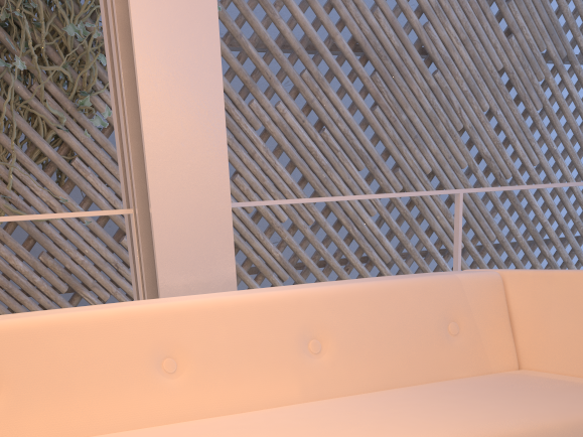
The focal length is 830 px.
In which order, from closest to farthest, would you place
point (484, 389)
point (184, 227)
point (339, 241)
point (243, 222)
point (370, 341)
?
point (484, 389) → point (370, 341) → point (184, 227) → point (243, 222) → point (339, 241)

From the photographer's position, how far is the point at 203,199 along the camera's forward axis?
1.58 meters

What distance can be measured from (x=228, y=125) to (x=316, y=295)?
7.35 ft

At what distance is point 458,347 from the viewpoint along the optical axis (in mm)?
1329

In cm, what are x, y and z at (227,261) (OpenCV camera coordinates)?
(-11, 7, 160)

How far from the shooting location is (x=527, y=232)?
439 centimetres

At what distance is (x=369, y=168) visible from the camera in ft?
12.5

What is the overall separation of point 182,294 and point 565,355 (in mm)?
661

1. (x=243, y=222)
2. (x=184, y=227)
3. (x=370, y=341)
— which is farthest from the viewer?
(x=243, y=222)

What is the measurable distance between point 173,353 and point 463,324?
47 cm

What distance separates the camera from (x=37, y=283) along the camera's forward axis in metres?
2.99

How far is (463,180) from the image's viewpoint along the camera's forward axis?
13.4 feet

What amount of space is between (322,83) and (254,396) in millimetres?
2617

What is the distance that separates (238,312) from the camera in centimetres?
120

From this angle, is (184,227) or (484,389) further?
(184,227)

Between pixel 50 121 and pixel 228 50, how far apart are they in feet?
2.37

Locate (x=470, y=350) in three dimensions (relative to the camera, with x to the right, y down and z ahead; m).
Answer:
(0.28, 0.19, 1.34)

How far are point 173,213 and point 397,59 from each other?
2.47m

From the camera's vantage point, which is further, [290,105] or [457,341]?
[290,105]

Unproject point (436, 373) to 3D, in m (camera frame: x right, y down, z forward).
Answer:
(0.22, 0.22, 1.30)

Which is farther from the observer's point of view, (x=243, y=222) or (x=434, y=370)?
(x=243, y=222)

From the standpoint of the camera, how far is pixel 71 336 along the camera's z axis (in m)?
1.09

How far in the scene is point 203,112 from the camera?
1.59 meters
